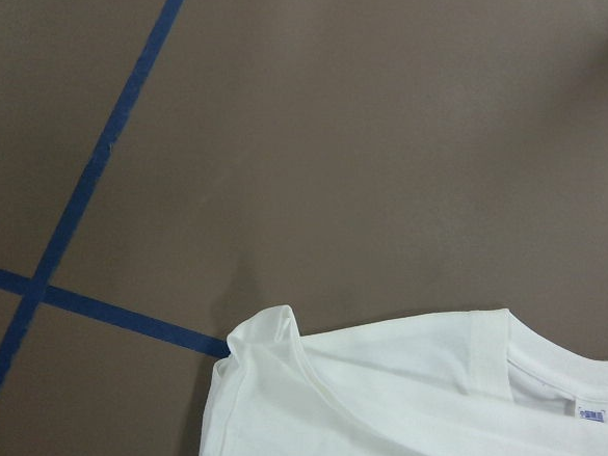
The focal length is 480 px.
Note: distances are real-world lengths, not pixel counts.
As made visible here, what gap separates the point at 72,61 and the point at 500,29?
314mm

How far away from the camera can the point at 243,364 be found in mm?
275

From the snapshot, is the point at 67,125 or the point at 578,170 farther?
the point at 578,170

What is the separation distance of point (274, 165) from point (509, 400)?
0.696ft

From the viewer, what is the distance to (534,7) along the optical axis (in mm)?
395

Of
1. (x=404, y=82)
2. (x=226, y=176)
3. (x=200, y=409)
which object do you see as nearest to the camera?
(x=200, y=409)

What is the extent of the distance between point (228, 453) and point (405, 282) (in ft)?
0.484

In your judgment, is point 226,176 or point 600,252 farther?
point 600,252

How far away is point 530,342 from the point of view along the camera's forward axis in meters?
0.321

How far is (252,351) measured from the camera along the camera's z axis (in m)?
0.277

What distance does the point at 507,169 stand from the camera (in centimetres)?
35.1

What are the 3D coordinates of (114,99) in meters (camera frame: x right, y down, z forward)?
(-0.116, -0.079, 0.298)

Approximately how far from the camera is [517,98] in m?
0.368

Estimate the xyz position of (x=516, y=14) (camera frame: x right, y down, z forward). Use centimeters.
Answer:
(17.1, -17.3, 38.9)

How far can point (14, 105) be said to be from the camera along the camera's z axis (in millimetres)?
284

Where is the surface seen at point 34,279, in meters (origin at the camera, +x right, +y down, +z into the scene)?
(-0.147, 0.028, 0.265)

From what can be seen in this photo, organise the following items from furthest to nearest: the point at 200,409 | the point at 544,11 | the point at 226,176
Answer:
1. the point at 544,11
2. the point at 226,176
3. the point at 200,409

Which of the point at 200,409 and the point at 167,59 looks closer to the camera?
the point at 200,409

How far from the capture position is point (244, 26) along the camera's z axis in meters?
0.331

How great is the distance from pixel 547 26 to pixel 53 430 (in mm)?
448

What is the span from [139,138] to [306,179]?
106 mm

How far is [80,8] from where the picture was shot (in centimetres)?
30.7

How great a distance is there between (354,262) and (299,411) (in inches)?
3.77
